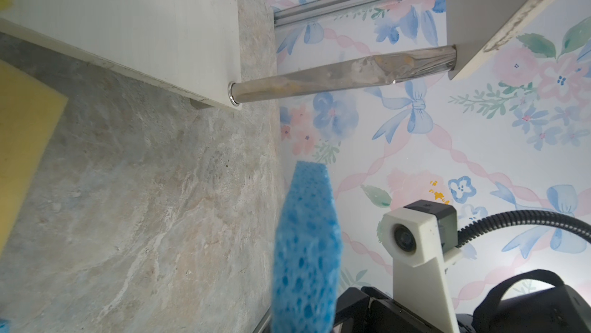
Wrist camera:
Q1. What distance is the sponge at pixel (295, 320) from the camera at (m)?
A1. 0.062

